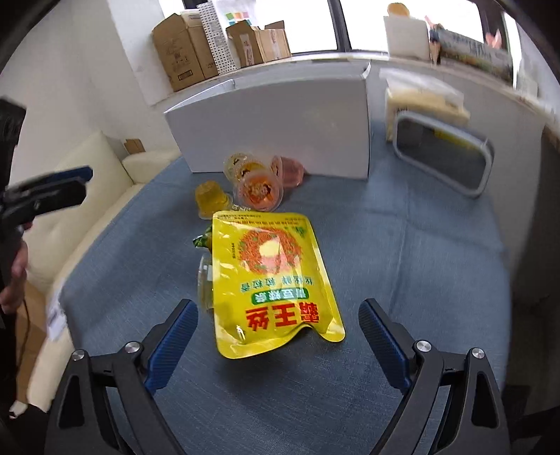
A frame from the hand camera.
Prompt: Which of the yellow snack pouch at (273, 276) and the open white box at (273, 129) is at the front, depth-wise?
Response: Pretty sure it's the yellow snack pouch.

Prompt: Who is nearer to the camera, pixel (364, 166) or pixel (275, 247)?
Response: It looks like pixel (275, 247) is nearer.

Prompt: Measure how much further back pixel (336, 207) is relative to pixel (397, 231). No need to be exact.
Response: Something like 4 centimetres.

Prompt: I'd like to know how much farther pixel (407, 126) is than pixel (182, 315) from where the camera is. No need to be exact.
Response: Depth difference is 14 centimetres.

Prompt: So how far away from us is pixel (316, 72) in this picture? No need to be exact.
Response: About 32 centimetres from the camera.

